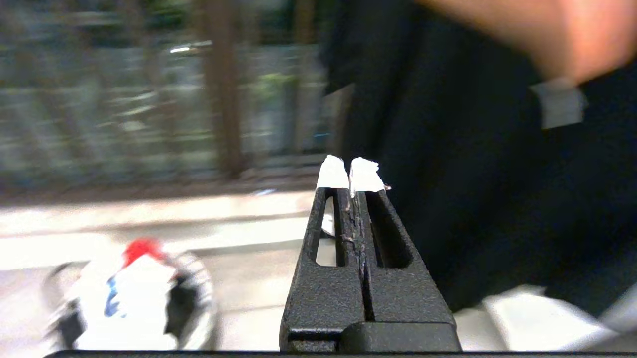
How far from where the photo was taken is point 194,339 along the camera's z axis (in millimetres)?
719
